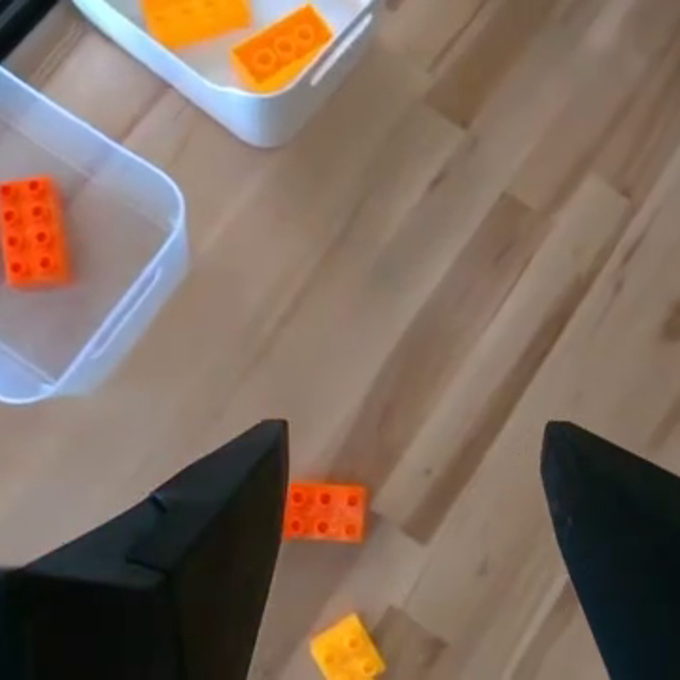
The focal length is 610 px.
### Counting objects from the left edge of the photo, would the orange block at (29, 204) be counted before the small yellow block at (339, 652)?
yes

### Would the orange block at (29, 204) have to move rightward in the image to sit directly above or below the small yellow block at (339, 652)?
yes

